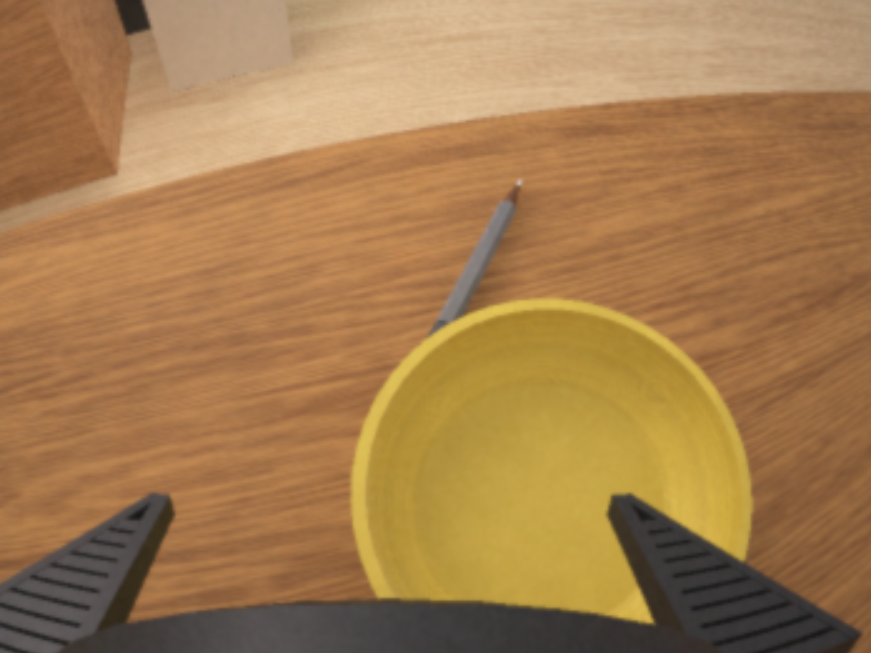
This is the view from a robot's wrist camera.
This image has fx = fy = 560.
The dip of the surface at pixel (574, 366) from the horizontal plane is 46 degrees.
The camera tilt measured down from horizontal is 60 degrees.
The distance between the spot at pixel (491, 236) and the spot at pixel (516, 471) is 11.9 cm.
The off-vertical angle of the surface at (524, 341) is 32 degrees.
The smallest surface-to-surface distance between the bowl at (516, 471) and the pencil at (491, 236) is 1.8 cm.
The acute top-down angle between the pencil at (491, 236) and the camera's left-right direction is 65 degrees.
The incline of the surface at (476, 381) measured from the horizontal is 44 degrees.
